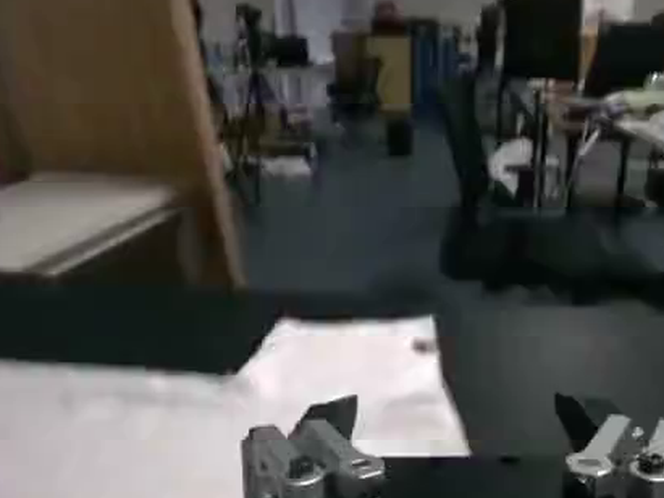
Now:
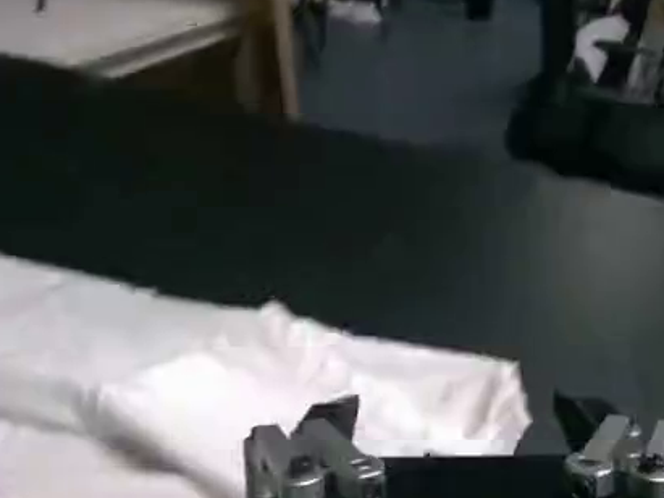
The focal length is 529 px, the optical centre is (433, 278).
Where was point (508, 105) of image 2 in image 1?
[440, 230]
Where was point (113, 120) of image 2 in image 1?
[69, 316]
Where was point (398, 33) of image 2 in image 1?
[329, 179]
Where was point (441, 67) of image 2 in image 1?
[373, 204]
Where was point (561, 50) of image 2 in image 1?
[474, 181]
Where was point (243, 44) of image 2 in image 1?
[184, 217]
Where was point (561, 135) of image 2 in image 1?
[489, 253]
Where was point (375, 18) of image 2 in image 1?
[306, 169]
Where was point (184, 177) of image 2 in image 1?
[143, 360]
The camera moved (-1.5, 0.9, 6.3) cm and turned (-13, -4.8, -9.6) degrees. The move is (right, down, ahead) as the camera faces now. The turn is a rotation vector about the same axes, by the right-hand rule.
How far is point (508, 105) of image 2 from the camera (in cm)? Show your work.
Match in image 1: (440, 230)
Lens distortion: small
Corrected for the turn = (440, 230) rotated by (13, 4.8, 9.6) degrees = (505, 110)
Parallax in y = 110 - 105 = 5 px, too small to triangulate
Estimated depth ~ 318.4 cm
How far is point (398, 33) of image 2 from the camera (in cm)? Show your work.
Match in image 1: (329, 179)
Lens distortion: small
Corrected for the turn = (329, 179) rotated by (13, 4.8, 9.6) degrees = (398, 36)
Parallax in y = 36 - 33 = 3 px, too small to triangulate
Estimated depth ~ 417.3 cm
